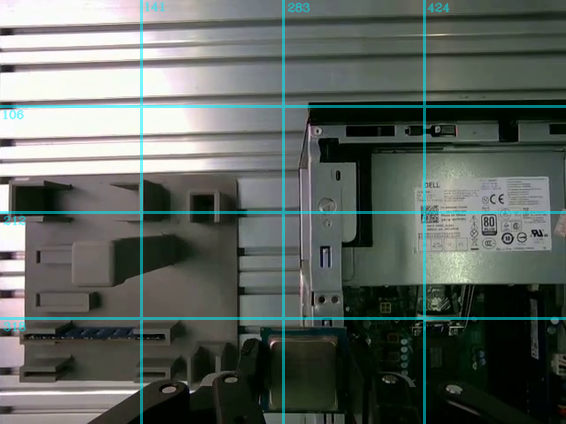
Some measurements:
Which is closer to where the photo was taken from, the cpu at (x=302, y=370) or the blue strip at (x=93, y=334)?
the cpu
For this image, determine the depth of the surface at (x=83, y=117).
14.4 inches
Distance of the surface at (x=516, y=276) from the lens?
7.8 inches
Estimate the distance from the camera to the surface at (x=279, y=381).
5.8 inches
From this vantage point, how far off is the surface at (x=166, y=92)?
14.4 inches
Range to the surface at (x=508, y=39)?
14.2 inches
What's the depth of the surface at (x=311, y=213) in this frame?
7.3 inches
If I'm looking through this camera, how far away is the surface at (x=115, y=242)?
8.6 inches
